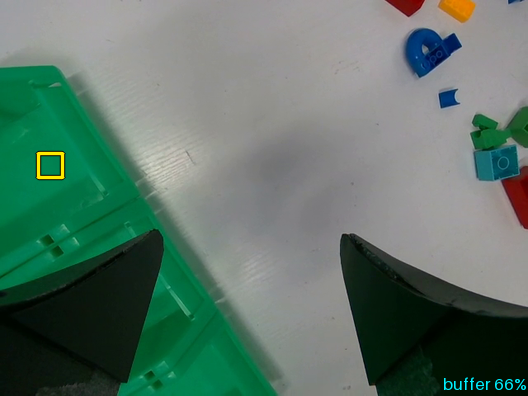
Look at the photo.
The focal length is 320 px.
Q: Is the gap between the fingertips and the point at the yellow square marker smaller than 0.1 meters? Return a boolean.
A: false
